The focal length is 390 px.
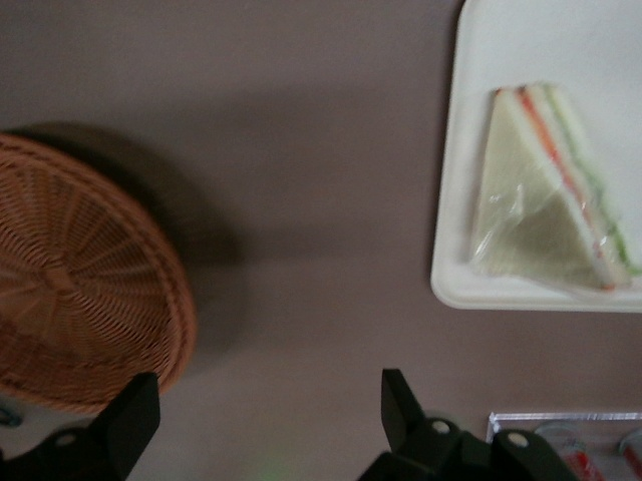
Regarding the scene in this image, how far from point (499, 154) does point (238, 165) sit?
0.693ft

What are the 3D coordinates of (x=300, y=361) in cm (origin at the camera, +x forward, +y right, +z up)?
(42.3, -2.5, -12.6)

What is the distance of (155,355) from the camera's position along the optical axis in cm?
39.8

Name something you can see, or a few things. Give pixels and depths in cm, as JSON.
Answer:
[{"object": "tray", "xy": [483, 60], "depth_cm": 27.6}, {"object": "sandwich", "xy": [552, 205], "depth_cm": 31.9}, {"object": "basket", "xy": [81, 271], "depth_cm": 37.1}]

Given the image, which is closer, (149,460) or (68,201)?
(68,201)

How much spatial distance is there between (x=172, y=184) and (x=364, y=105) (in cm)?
17.8

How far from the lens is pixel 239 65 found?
0.292m

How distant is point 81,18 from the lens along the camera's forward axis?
28.6 cm

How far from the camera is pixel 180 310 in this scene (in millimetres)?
329

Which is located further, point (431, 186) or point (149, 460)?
point (149, 460)

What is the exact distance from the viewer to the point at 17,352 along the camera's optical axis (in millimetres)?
414

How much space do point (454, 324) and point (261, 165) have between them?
24.0cm

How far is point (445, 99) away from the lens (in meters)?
0.291

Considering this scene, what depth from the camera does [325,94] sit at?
297 millimetres

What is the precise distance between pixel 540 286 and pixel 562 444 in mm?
194

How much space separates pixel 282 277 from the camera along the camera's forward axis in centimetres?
37.6

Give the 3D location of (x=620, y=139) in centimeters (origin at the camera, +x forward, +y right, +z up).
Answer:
(29.4, 22.5, 8.0)

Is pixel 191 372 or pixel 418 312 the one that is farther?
pixel 191 372
